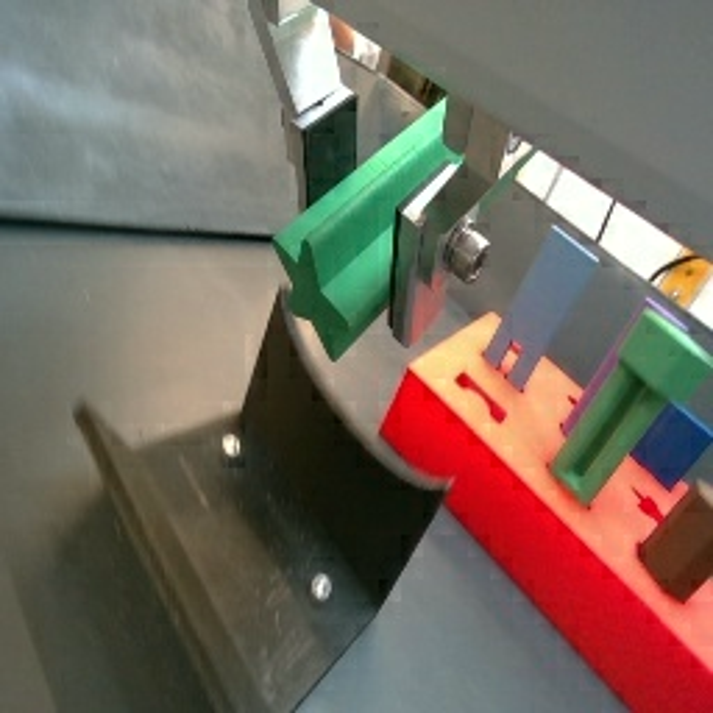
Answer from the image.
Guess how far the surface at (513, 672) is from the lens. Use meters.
0.242 m
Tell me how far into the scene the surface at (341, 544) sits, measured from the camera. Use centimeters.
23.0 cm
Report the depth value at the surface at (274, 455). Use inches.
9.9 in
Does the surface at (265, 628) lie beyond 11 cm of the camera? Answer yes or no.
yes
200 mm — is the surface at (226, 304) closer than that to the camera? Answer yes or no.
no
